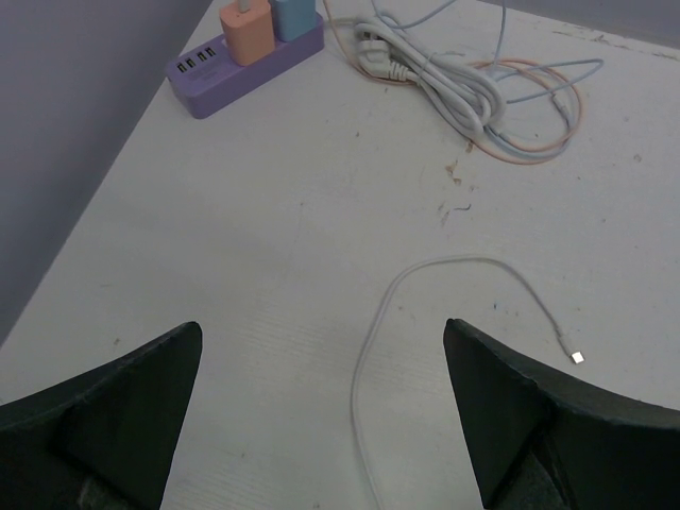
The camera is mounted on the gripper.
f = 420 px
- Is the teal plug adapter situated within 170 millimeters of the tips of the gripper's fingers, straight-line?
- No.
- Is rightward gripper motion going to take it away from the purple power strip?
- Yes.
